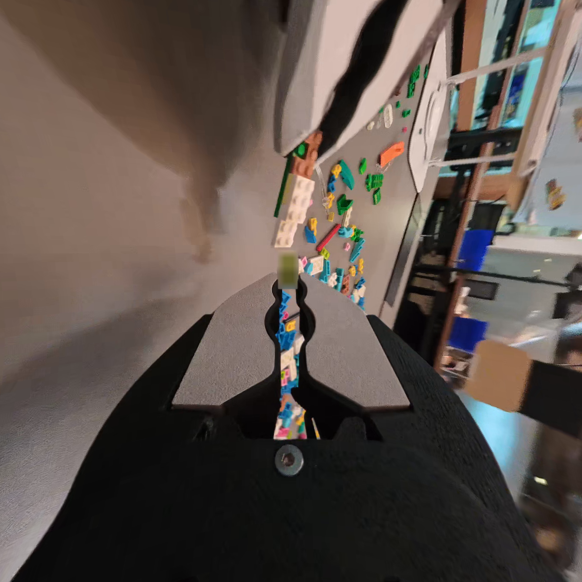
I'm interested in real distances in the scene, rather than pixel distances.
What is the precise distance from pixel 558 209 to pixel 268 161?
48.4 centimetres

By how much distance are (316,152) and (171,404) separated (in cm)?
13.2

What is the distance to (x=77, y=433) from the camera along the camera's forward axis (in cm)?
10.9

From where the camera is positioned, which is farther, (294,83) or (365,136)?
(365,136)

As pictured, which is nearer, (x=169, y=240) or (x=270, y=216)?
(x=169, y=240)

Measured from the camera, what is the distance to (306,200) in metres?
0.138

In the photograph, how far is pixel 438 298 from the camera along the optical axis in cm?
157.9

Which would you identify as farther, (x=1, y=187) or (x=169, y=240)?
(x=169, y=240)

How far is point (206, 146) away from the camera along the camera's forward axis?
13.0 cm

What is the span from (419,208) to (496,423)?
11.968 ft

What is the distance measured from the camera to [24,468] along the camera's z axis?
3.81 inches

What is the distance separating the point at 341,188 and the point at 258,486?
26.3 cm

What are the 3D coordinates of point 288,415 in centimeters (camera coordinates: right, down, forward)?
(-0.3, 13.2, 25.8)

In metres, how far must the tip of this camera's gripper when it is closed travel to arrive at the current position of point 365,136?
0.226

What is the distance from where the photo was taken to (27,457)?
0.097 metres

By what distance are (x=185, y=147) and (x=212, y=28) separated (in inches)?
2.31

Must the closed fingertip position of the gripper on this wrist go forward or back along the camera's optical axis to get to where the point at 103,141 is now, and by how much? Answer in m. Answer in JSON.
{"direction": "back", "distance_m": 0.048}

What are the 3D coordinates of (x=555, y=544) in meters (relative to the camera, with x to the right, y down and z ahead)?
(2.697, 2.585, 2.493)

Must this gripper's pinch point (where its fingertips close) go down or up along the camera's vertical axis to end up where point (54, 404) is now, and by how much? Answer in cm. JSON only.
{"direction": "down", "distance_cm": 5.7}

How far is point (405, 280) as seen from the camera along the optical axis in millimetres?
637

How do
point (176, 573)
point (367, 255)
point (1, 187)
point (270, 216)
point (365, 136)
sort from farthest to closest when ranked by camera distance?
1. point (367, 255)
2. point (365, 136)
3. point (270, 216)
4. point (1, 187)
5. point (176, 573)

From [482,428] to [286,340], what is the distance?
395.1cm

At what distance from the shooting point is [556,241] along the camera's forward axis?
9.853 feet

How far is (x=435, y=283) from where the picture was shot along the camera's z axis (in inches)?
100.17

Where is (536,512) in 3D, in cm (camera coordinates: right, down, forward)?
(263.1, 237.2, 261.2)

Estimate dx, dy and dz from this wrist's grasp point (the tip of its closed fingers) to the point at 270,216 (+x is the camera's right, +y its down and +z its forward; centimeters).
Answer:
(-1.6, -4.5, 3.7)

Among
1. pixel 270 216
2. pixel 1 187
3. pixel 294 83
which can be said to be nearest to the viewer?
pixel 1 187
